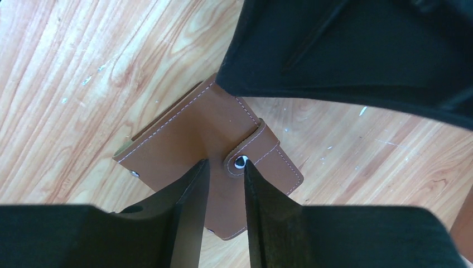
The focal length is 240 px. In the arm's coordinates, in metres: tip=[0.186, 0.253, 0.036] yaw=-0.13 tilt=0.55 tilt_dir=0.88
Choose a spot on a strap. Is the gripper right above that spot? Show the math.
Strap: pixel (251, 146)
Where the gripper would land: (224, 163)
Gap right in the picture: about 0.018 m
Gap up in the picture: about 0.008 m
Picture right, in the arm's axes = (cos(yaw), sin(yaw)) = (cos(-0.13), sin(-0.13)) = (0.992, -0.130)
Picture up, in the arm's axes = (-sin(yaw), cos(yaw)) = (0.130, 0.992)
Move = gap right * picture right + gap up * picture up = 0.018 * (0.992, -0.130) + 0.008 * (0.130, 0.992) = (0.019, 0.006) m
New position = tip + move = (0.186, 0.253) + (0.019, 0.006) = (0.205, 0.259) m
Distance to move = sqrt(0.019^2 + 0.006^2) = 0.01992 m
Lined up (within 0.02 m)? 0.01992 < 0.02, so yes
